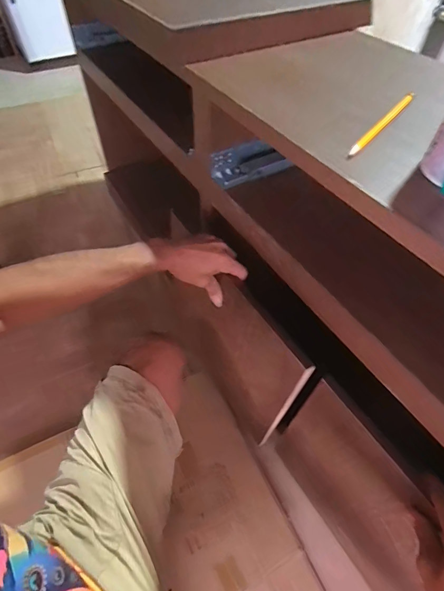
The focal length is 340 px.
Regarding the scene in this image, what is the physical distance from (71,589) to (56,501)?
14.5 cm

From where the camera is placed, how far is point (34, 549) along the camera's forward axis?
0.327 metres

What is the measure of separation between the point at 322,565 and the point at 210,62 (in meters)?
0.947

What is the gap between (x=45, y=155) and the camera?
1354 millimetres

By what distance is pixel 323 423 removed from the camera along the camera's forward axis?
1.699 feet

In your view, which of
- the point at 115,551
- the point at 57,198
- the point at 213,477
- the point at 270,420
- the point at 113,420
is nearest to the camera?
the point at 115,551

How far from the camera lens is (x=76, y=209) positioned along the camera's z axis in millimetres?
1325

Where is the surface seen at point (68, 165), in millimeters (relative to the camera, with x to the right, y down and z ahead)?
(-637, -541, 1388)

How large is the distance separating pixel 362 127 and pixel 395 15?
52.92 inches

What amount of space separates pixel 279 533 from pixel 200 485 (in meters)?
0.186

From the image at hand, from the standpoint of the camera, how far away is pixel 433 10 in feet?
4.625

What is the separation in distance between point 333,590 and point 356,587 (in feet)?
0.149

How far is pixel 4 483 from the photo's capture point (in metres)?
0.737

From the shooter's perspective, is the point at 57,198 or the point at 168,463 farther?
the point at 57,198

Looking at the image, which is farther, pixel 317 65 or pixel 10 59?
pixel 10 59

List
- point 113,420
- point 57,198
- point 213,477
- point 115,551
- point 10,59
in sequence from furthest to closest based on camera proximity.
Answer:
point 10,59 > point 57,198 > point 213,477 > point 113,420 > point 115,551

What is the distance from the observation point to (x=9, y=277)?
1.253 ft

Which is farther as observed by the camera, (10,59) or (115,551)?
(10,59)

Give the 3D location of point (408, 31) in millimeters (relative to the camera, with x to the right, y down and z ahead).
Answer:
(821, -1159, 1471)

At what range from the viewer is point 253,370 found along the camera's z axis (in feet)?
2.036

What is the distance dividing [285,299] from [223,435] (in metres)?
0.347

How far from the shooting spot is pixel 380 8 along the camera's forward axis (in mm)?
1542

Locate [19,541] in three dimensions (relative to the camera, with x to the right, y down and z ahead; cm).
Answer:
(-19.1, 23.2, 31.6)
